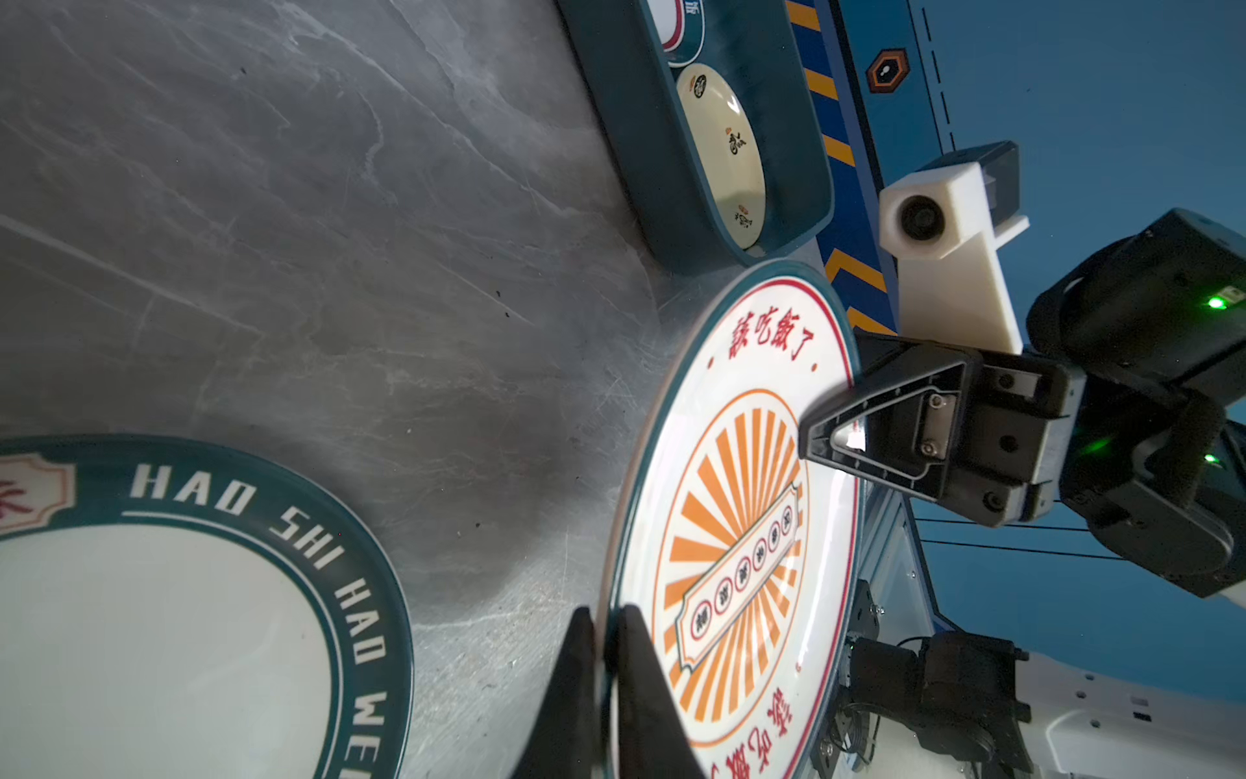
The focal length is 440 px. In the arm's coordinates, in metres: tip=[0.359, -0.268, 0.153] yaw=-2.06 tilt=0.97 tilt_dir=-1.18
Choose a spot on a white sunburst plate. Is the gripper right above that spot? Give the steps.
White sunburst plate: at (733, 547)
Where the gripper would land: (399, 560)
Gap right in the picture ≈ 0.069 m
Gap up in the picture ≈ 0.009 m
Picture right, in the arm's axes = (cos(yaw), sin(yaw)) = (cos(-2.06), sin(-2.06)) = (-0.470, -0.883)
Picture up, in the arm's axes = (-sin(yaw), cos(yaw)) = (0.883, -0.470)
Move = gap right · picture right + gap up · picture up = 0.069 · (-0.470, -0.883) + 0.009 · (0.883, -0.470) = (-0.024, -0.065) m
Target = tip + move = (0.359, -0.268) + (-0.024, -0.065) = (0.335, -0.333) m
Length of the move = √((-0.024)² + (-0.065)²) = 0.069 m
Lined up (within 0.02 m)? 0.069 ≥ 0.02, so no
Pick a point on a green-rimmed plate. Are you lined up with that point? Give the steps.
Green-rimmed plate: at (205, 639)
Where the gripper would land: (399, 560)
Gap right in the picture ≈ -0.061 m
Gap up in the picture ≈ -0.018 m
Picture right, in the arm's axes = (cos(yaw), sin(yaw)) = (cos(-2.06), sin(-2.06)) = (-0.470, -0.883)
Picture up, in the arm's axes = (-sin(yaw), cos(yaw)) = (0.883, -0.470)
Move = gap right · picture right + gap up · picture up = -0.061 · (-0.470, -0.883) + (-0.018) · (0.883, -0.470) = (0.013, 0.062) m
Target = tip + move = (0.359, -0.268) + (0.013, 0.062) = (0.372, -0.206) m
Length of the move = √(0.013² + 0.062²) = 0.063 m
Lined up (within 0.02 m)? 0.063 ≥ 0.02, so no
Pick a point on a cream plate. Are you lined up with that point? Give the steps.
Cream plate: at (720, 125)
Where the gripper would land: (399, 560)
Gap right in the picture ≈ 0.255 m
Gap up in the picture ≈ 0.349 m
Picture right, in the arm's axes = (cos(yaw), sin(yaw)) = (cos(-2.06), sin(-2.06)) = (-0.470, -0.883)
Picture up, in the arm's axes = (-sin(yaw), cos(yaw)) = (0.883, -0.470)
Move = gap right · picture right + gap up · picture up = 0.255 · (-0.470, -0.883) + 0.349 · (0.883, -0.470) = (0.188, -0.389) m
Target = tip + move = (0.359, -0.268) + (0.188, -0.389) = (0.547, -0.657) m
Length of the move = √(0.188² + (-0.389)²) = 0.432 m
Lined up (within 0.02 m)? 0.432 ≥ 0.02, so no
